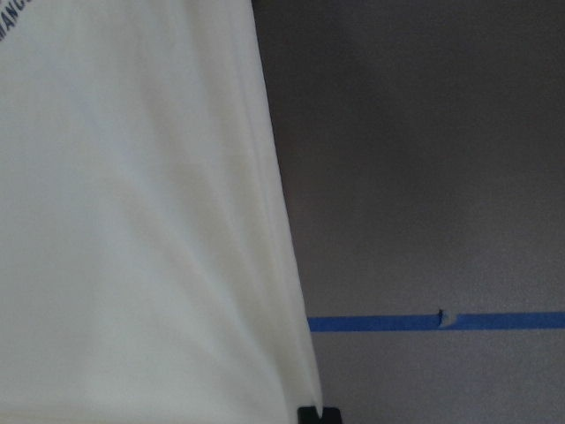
**Question:** Tell me the distance from the viewpoint to pixel (477, 107). A rough figure will do.
**Answer:** 8 inches

**Question:** Camera distance of pixel (442, 172)? A rough figure will do.
**Answer:** 9 inches

**Question:** Find the distance between pixel (531, 139) and the camera. A rough figure will do.
**Answer:** 8 inches

**Question:** Can you measure pixel (124, 219) to pixel (442, 172)? A rough figure will do.
**Answer:** 7 inches

**Question:** Measure how far pixel (335, 30) and pixel (534, 131) are from each other. A rough figure will do.
**Answer:** 4 inches

